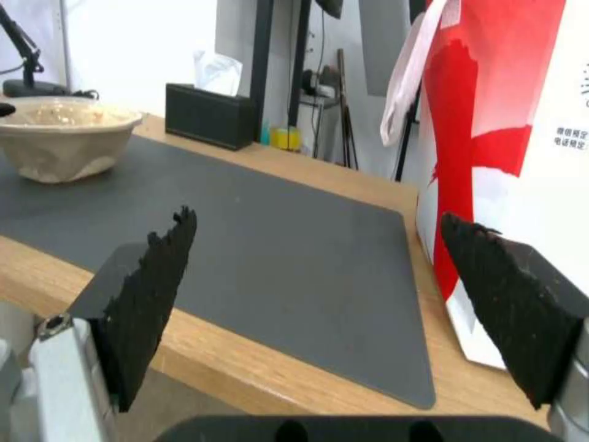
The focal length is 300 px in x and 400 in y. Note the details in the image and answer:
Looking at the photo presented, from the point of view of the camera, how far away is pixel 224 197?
503mm

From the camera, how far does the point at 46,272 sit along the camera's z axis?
28.9cm

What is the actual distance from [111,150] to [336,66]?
101.25 inches

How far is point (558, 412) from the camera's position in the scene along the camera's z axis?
76 mm

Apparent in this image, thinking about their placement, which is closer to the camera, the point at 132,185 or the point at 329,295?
the point at 329,295

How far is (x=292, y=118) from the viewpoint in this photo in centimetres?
149.5

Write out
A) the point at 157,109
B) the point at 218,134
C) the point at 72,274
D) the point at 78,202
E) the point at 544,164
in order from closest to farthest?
the point at 544,164, the point at 72,274, the point at 78,202, the point at 218,134, the point at 157,109

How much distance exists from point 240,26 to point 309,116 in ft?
3.926

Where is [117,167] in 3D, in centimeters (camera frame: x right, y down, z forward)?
(-31.5, -7.2, 51.8)

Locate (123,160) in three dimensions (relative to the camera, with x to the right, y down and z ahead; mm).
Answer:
(-325, -86, 553)

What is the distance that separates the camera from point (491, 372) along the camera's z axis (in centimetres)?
27.8

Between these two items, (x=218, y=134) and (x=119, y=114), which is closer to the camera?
(x=119, y=114)

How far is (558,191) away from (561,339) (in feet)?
0.689

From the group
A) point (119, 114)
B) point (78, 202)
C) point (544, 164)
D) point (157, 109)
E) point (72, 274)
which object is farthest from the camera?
point (157, 109)

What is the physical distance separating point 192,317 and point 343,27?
2.844 meters

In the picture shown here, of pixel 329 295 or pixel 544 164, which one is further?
pixel 329 295

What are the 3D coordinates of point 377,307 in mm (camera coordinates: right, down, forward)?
(92, 72, 332)

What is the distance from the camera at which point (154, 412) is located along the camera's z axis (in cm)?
107.3

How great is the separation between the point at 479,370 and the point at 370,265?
15.6 cm

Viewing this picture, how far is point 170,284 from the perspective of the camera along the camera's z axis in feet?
0.346

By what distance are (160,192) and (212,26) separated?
0.533 metres

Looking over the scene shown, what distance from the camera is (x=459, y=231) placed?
0.114 metres

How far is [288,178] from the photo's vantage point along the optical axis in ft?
2.106
